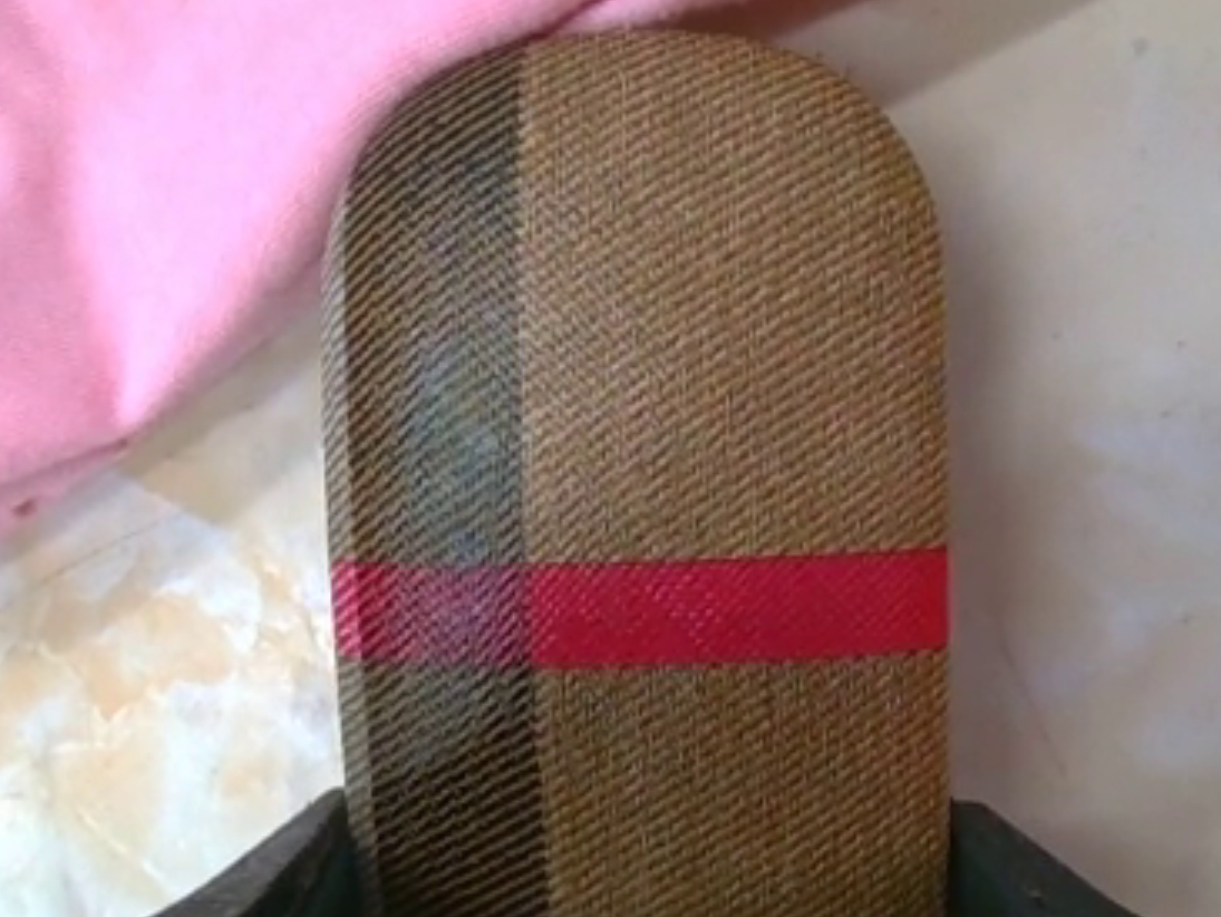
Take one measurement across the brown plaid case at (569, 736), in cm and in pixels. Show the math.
Actual size ≈ 5.7 cm
Opposite edges: (346, 736), (945, 736)
Size in pixels = 945 − 346 = 599 px
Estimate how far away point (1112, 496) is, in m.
0.145
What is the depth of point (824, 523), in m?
0.117
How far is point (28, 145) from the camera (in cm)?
13.9
